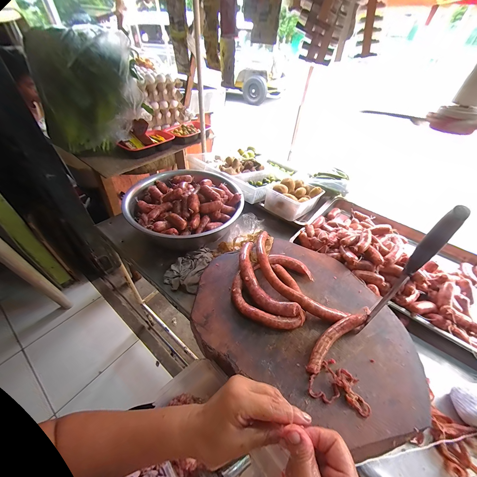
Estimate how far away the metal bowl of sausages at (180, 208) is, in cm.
70.9
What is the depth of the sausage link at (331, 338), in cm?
40.8
